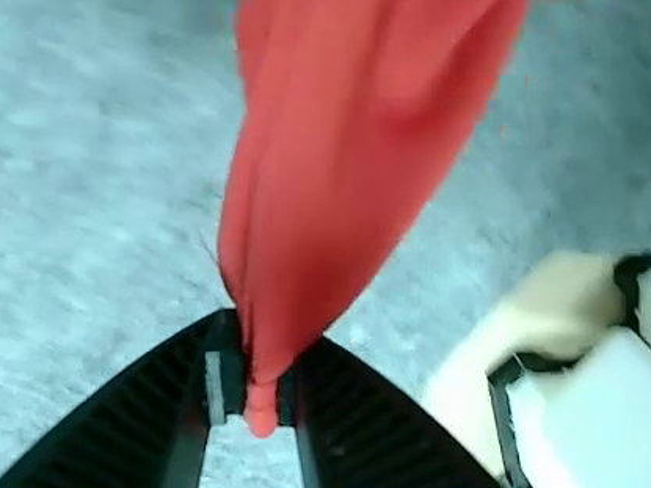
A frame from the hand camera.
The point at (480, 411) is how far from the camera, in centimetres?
about 25.2 centimetres
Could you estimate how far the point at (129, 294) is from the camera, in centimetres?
about 18.5 centimetres
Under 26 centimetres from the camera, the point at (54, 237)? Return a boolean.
true
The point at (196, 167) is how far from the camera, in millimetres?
about 170 millimetres
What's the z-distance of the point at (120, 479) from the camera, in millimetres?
about 90 millimetres
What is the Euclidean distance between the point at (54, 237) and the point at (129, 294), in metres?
about 0.025 metres
